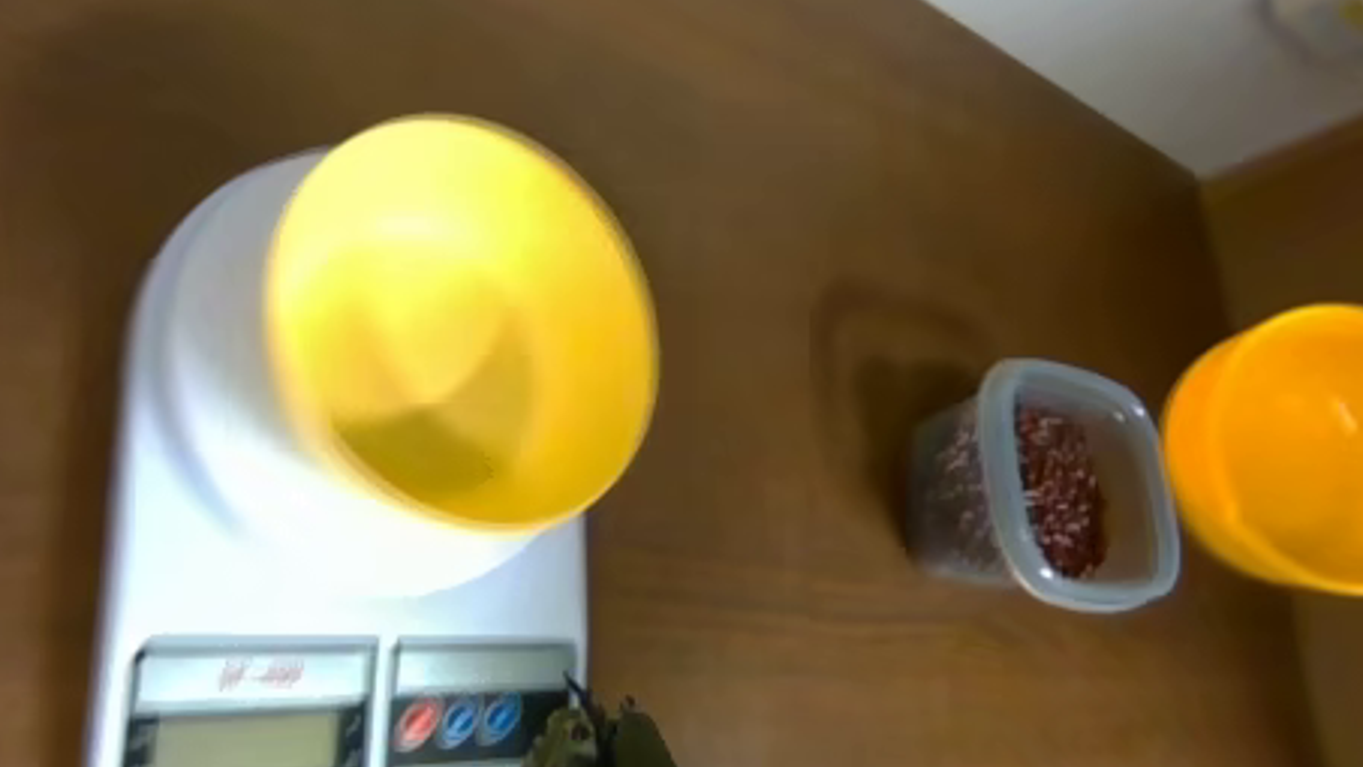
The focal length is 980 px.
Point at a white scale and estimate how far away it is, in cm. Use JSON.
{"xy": [338, 642], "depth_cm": 29.0}
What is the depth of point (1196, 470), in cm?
23.2
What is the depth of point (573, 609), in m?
0.343
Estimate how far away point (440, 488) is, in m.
0.297
